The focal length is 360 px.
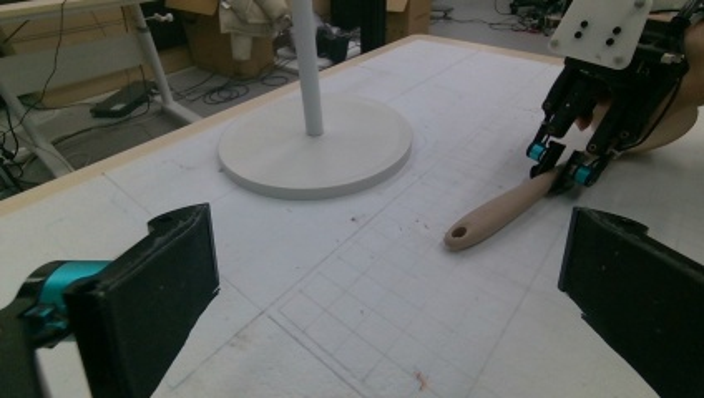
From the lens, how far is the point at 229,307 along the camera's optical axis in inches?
9.46

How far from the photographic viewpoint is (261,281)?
257 mm

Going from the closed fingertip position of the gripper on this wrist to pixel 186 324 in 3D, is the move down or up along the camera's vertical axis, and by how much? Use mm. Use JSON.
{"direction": "down", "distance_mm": 20}

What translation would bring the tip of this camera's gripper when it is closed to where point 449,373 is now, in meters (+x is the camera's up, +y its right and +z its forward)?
(-0.091, 0.045, 0.088)

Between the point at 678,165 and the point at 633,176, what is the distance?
0.057 meters

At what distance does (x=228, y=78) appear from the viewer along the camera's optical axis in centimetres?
238.9

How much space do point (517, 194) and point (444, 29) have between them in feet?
10.871

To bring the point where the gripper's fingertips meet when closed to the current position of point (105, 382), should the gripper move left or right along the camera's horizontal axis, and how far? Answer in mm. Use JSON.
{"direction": "left", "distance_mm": 49}

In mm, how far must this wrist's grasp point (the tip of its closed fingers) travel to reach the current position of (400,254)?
165

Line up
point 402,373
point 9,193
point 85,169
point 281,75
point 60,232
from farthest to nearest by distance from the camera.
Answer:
point 281,75
point 9,193
point 85,169
point 60,232
point 402,373

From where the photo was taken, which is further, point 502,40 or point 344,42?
point 502,40

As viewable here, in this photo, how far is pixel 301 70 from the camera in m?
0.352

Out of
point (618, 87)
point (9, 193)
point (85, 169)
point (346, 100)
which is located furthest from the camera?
point (9, 193)

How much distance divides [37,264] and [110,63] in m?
1.914

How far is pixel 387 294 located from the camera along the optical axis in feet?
0.804

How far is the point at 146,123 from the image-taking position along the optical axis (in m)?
1.939

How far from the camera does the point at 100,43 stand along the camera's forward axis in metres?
1.708

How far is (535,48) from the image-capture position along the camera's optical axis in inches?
105.40

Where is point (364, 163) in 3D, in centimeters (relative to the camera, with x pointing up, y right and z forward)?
(3.5, 1.2, 35.2)

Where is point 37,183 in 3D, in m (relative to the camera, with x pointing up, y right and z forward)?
(0.066, -1.307, 1.483)

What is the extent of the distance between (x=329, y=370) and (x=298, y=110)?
1.060ft

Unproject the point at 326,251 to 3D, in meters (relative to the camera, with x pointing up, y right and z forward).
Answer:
(-0.040, -0.020, 0.277)

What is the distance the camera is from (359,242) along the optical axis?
283mm

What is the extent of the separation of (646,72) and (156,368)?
34.1cm

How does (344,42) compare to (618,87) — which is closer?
(618,87)

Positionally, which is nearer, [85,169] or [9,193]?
[85,169]

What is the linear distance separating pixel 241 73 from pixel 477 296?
95.97 inches
